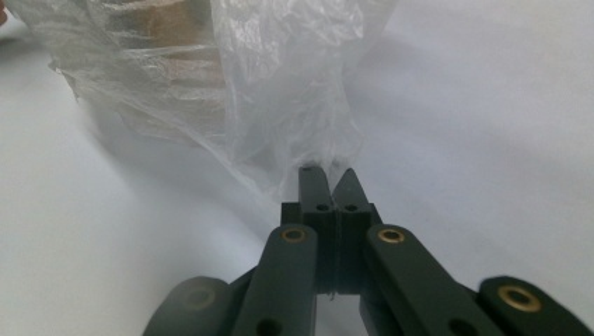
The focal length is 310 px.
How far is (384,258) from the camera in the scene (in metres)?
0.063

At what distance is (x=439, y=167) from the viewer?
0.151 meters

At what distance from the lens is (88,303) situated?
0.457 feet

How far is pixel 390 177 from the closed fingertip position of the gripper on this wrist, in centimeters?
5.7

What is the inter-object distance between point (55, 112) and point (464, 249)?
29.1 cm

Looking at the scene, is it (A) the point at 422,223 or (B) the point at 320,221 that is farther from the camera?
(A) the point at 422,223

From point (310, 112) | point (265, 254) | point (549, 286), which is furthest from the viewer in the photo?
point (310, 112)

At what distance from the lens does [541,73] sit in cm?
17.4

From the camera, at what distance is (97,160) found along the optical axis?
19.5 centimetres

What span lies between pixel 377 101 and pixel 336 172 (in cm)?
8.6

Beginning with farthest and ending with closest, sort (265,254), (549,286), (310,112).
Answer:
(310,112), (549,286), (265,254)

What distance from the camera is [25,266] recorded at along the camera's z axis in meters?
0.157

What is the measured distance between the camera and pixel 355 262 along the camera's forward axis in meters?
0.081

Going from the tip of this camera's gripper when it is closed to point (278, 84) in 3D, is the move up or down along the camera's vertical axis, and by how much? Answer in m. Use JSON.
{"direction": "up", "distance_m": 0.052}

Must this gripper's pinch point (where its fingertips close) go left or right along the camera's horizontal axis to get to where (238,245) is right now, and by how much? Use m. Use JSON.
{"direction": "left", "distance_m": 0.036}

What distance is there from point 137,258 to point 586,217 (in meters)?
0.201

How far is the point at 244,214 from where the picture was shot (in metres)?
0.150

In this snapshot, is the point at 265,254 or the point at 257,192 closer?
the point at 265,254

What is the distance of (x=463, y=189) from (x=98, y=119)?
239 mm

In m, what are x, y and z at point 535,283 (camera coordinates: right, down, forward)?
(0.093, 0.044, 0.116)

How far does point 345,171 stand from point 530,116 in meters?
0.115

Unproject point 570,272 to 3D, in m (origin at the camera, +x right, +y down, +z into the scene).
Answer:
(0.105, 0.039, 0.115)

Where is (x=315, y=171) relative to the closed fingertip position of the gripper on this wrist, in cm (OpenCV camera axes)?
(-0.2, -0.7, 0.1)

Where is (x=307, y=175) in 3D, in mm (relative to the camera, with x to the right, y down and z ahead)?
(4, 2, 107)

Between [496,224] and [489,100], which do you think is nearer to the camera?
[496,224]

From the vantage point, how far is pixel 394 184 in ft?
0.495

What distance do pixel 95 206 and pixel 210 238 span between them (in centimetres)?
7.8
